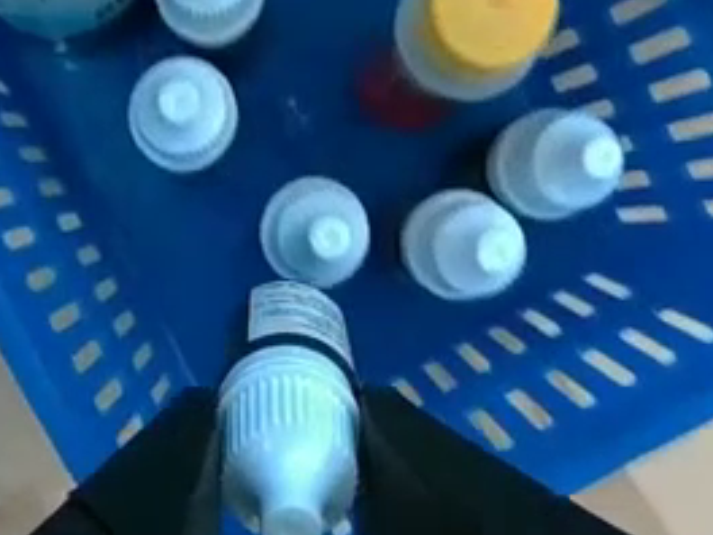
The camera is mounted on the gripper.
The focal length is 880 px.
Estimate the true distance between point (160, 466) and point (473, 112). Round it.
5 in

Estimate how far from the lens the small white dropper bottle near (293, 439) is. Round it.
4 in

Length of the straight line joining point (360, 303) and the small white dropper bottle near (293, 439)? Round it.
3 in

